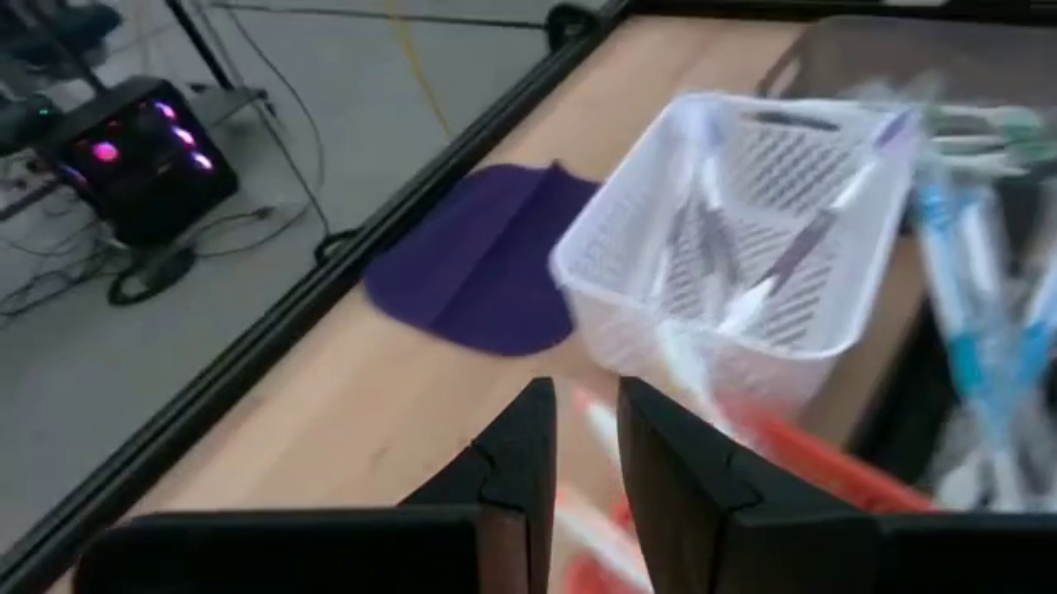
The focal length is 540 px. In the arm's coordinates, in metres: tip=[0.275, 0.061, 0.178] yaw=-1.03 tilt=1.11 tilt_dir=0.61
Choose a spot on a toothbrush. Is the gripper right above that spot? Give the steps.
Toothbrush: pixel (600, 535)
Where the gripper would land: (608, 582)
Offset right in the picture ≈ -0.002 m
Offset up in the picture ≈ 0.015 m
Picture right, in the arm's axes = (cos(yaw), sin(yaw)) = (cos(-1.03), sin(-1.03)) = (0.515, -0.857)
Picture up, in the arm's axes = (-sin(yaw), cos(yaw)) = (0.857, 0.515)
Move = offset right × picture right + offset up × picture up = -0.002 × (0.515, -0.857) + 0.015 × (0.857, 0.515) = (0.012, 0.009) m
New position = tip + move = (0.275, 0.061) + (0.012, 0.009) = (0.287, 0.070) m
Distance to move = √(0.012² + 0.009²) = 0.015 m
Lined up (within 0.02 m)? 0.015 < 0.02, so yes
